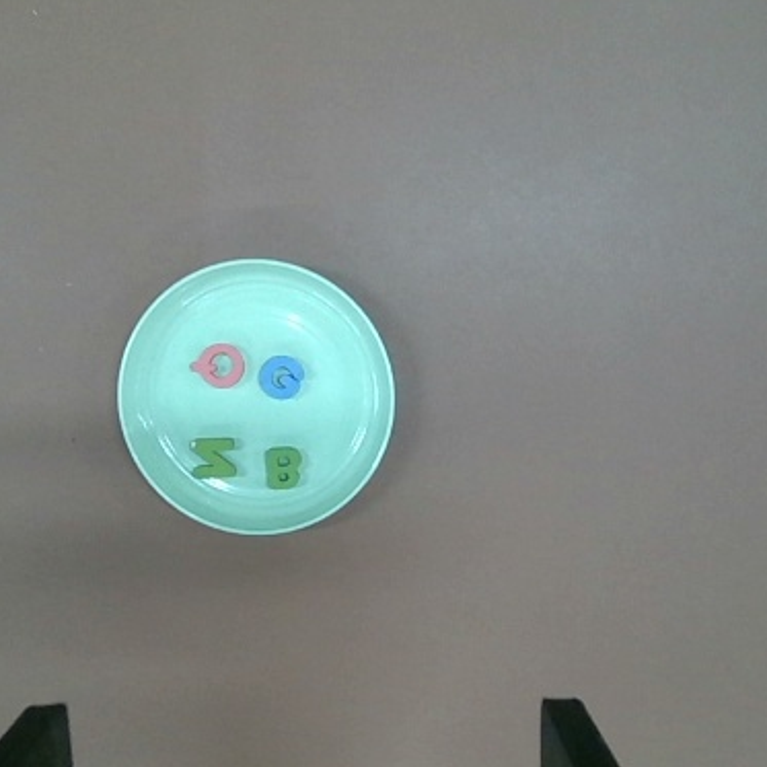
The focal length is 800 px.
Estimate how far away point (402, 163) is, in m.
0.567
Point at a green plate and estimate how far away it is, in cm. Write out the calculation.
Pixel: (256, 385)
Endpoints: (118, 396), (393, 396)
Size in pixels = 393 - 118 = 275 px
Physical size ~ 19.8 cm
Depth = focal length * physical size / size in pixels = 800 * 19.8 / 275 = 57.6 cm
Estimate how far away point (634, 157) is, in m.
0.562
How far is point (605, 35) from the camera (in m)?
0.550
